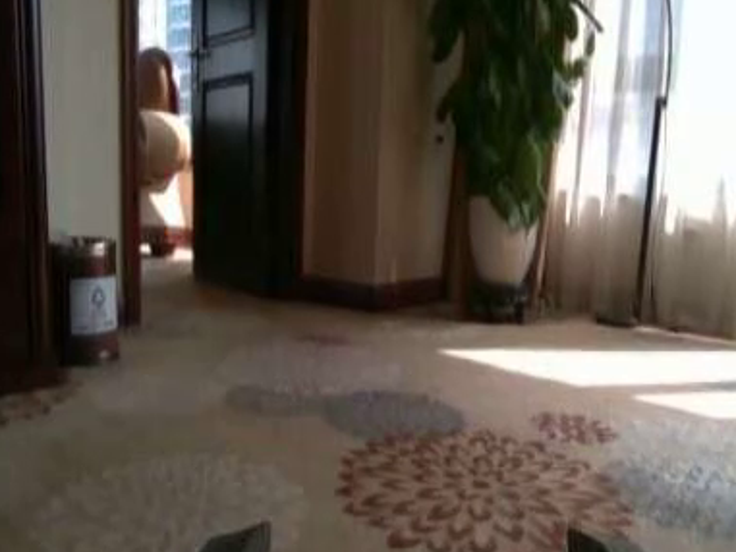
[request] How far away does pixel column 325, row 514 sit from the point where this was shot?
A: 165 cm
B: 107 cm
[reply] B
[request] the camera and pixel column 329, row 39 more than 160 cm apart?
A: No
B: Yes
[reply] B
[request] Of pixel column 360, row 251 and pixel column 315, row 529, which is a longer way from the camera?
A: pixel column 315, row 529
B: pixel column 360, row 251
[reply] B
[request] the depth at pixel column 381, row 257?
A: 86 cm
B: 294 cm
C: 159 cm
[reply] B
